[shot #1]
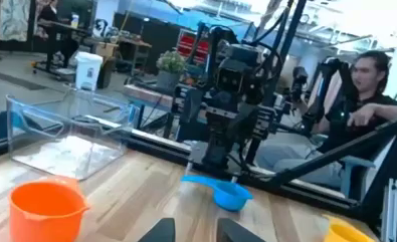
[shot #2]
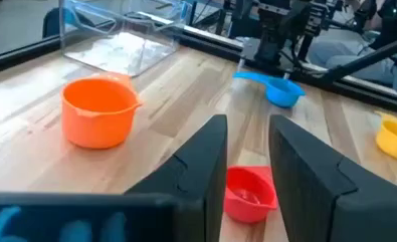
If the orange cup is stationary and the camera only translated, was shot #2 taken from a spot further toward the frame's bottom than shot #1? Yes.
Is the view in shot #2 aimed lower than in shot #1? Yes.
